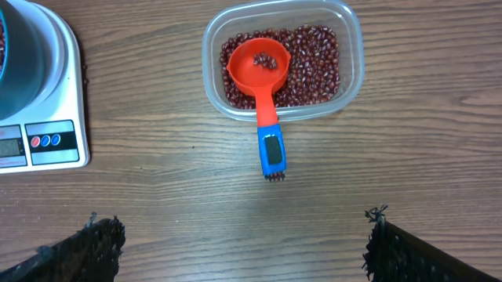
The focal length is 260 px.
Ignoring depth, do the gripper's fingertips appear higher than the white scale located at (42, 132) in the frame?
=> No
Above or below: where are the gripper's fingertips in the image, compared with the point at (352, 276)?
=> Above
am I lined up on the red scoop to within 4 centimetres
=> Yes
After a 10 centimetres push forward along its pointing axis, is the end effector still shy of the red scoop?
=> Yes
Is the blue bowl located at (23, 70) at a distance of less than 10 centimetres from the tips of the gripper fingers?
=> No
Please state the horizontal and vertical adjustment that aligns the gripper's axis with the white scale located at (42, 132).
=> 26.9 centimetres left, then 5.7 centimetres down
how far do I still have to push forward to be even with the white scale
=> 22.8 centimetres
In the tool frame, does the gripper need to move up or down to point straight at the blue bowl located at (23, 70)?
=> Up
